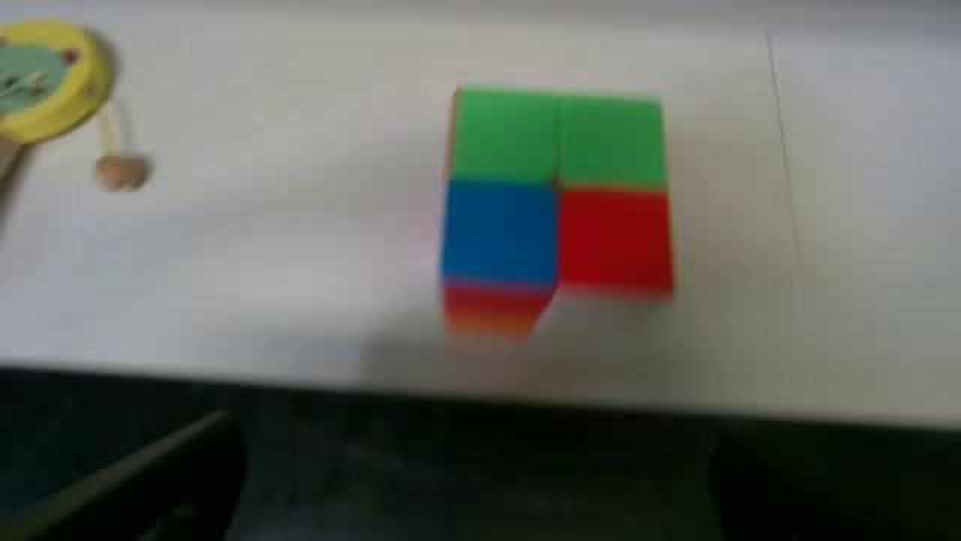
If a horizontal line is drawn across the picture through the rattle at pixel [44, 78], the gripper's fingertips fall below it.
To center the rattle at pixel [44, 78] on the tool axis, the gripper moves 15.2 centimeters left and 5.4 centimeters up.
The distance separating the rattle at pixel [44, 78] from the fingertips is 19.3 centimeters.
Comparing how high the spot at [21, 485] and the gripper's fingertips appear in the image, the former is lower.
